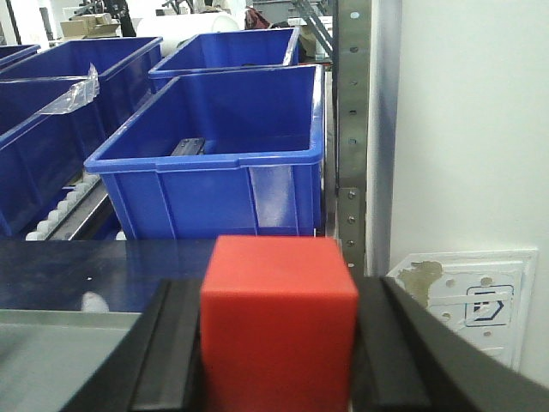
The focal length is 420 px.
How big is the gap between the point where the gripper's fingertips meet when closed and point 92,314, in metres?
0.433

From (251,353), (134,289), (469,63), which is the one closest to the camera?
(251,353)

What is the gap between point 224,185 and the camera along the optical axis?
61.6 cm

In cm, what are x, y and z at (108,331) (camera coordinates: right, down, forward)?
(-18.6, 15.6, 47.8)

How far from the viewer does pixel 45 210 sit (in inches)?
33.36

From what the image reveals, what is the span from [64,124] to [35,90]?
0.237 meters

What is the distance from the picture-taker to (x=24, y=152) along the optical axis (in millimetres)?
785

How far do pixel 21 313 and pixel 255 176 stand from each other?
1.080 ft

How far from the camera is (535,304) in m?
0.857

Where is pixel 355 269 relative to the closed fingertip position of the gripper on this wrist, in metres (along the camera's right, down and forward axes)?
(0.140, 0.106, 0.622)

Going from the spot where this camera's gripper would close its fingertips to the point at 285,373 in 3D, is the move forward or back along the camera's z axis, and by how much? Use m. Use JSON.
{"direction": "back", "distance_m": 0.033}

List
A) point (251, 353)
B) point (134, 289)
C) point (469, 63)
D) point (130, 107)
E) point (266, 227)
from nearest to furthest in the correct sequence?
1. point (251, 353)
2. point (134, 289)
3. point (266, 227)
4. point (469, 63)
5. point (130, 107)

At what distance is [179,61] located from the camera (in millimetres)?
1168

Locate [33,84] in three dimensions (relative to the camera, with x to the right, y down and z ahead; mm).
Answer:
(-591, -263, 1053)

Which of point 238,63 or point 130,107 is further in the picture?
point 238,63

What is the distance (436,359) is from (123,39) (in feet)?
5.084

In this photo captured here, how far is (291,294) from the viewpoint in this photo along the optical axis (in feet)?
0.272

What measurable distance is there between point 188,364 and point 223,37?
141.5 cm

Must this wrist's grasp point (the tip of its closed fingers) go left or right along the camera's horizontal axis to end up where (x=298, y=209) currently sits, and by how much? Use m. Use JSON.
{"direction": "right", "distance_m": 0.034}

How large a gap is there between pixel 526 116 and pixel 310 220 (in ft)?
1.364

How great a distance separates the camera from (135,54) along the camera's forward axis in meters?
1.212

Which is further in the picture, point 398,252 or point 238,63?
point 238,63

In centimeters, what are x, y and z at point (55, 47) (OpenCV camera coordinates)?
(-70.0, -46.0, 136.9)

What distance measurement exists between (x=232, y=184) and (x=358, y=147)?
8.90 inches

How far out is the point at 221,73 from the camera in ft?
3.182

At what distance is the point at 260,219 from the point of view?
644 mm

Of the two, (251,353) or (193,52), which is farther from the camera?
(193,52)
